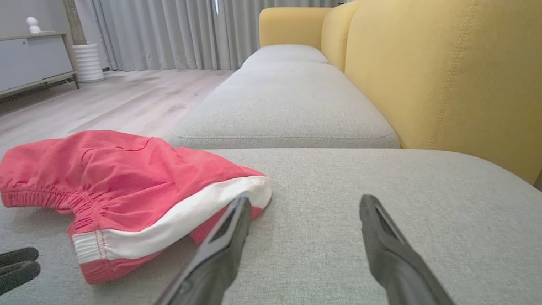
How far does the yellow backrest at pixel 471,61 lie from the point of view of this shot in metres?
0.48 metres
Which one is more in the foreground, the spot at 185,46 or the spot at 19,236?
the spot at 19,236
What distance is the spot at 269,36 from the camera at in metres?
2.72 metres
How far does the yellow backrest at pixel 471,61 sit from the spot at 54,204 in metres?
0.64 metres
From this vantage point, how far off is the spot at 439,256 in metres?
0.22 metres
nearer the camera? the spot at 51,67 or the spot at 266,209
the spot at 266,209
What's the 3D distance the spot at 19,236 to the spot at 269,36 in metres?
2.73 metres
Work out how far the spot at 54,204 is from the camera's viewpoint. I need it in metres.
0.26 metres
